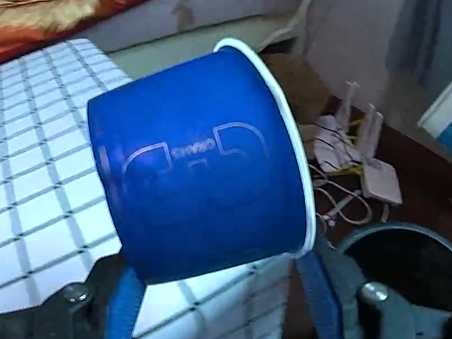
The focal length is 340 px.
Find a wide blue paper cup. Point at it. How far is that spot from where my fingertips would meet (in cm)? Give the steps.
Where the fingertips would meet: at (222, 228), depth: about 13.1 cm
Wide blue paper cup: at (198, 148), depth: about 8.4 cm
Ahead = object depth - fingertip depth = 8.4 - 13.1 = -4.7 cm
Right of the fingertips: about -0.6 cm
Down from the fingertips: about -3.3 cm
Straight-line distance = sqrt(ahead^2 + right^2 + down^2) = sqrt((-4.7)^2 + (-0.6)^2 + (-3.3)^2) = 5.8 cm
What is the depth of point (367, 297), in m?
0.075
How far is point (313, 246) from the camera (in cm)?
9.4
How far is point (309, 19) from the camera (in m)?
1.059
